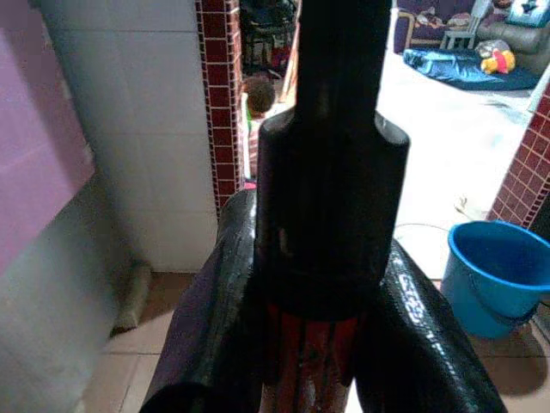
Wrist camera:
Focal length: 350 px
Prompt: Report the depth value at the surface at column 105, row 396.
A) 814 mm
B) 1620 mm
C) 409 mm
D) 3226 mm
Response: A

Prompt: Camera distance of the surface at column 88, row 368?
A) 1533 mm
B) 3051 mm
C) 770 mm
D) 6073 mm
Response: C

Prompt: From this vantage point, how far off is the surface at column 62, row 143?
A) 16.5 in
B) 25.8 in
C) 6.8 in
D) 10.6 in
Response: B

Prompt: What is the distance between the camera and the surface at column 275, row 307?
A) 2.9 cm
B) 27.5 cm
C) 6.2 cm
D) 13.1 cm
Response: C

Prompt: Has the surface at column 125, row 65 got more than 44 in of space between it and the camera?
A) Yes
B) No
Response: B

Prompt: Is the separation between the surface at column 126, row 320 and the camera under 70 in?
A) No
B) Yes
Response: B

